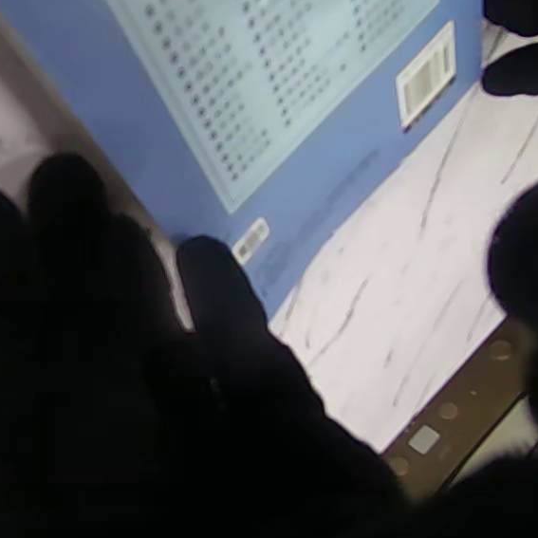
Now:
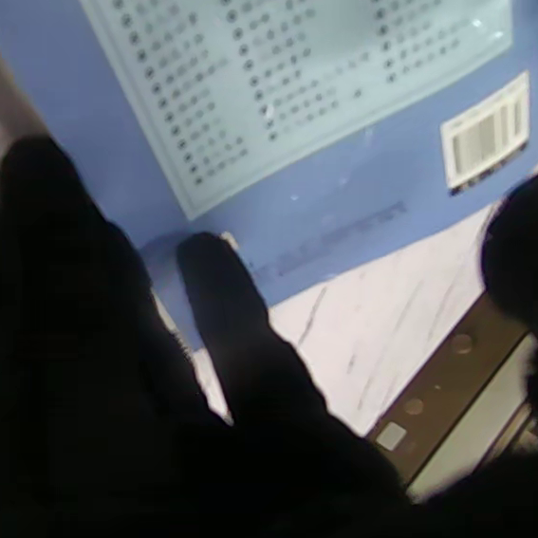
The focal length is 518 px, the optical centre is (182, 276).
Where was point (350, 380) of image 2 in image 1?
[386, 376]
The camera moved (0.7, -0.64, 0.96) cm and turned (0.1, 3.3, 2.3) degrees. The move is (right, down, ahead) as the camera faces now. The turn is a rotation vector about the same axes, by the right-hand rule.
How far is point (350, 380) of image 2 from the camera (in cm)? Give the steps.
Match in image 1: (386, 376)
Lens distortion: small
Corrected for the turn = (386, 376) rotated by (-0.1, -3.3, -2.3) degrees = (356, 367)
Parallax in y = 367 - 380 = -13 px
Pixels from centre = 367 - 276 = 91 px
Depth = (focal length * move down - pixels from centre * move ahead) / parallax = (518 * (-0.64) - 91 * 0.96) / (-13) = (-331.52 - 87.36) / (-13) = -418.88 / (-13) = 32.2 cm
